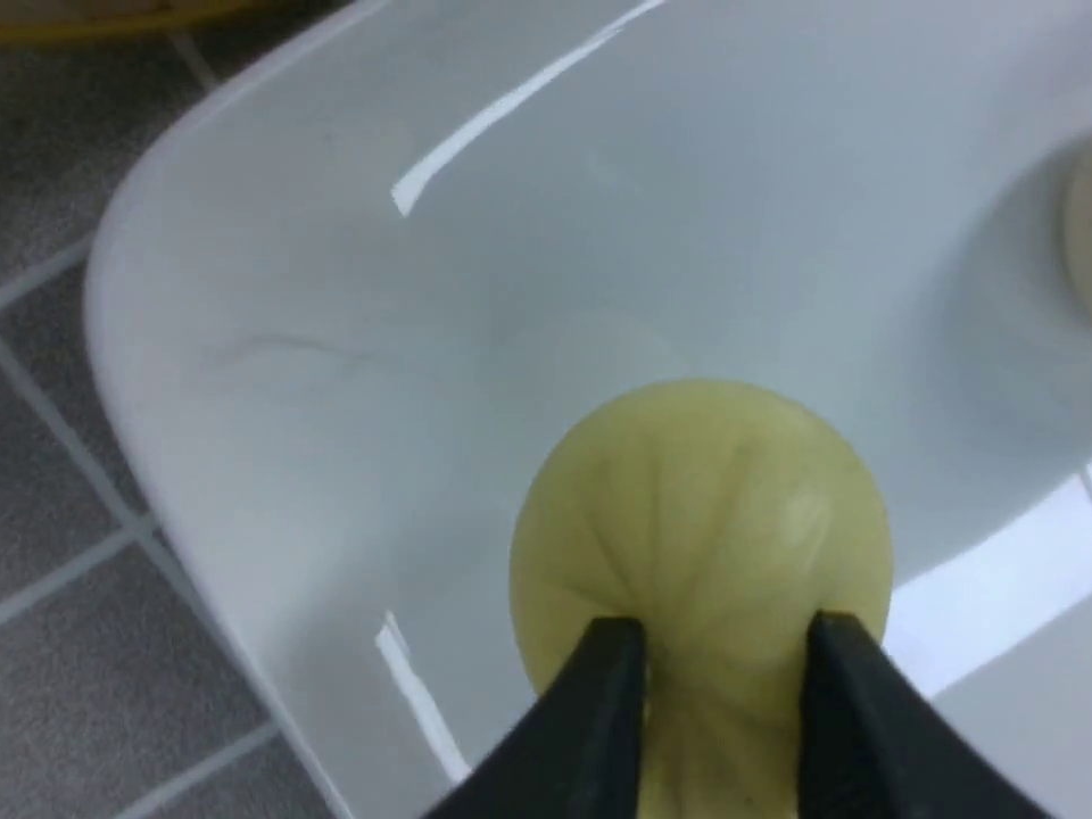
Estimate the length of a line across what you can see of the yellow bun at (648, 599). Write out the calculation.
Real size ≈ 4.5 cm
Edge pixels: (511, 599), (888, 599)
Apparent size = 888 − 511 = 377 px
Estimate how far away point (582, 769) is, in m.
0.082
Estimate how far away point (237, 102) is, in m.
0.145
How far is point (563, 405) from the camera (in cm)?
17.6
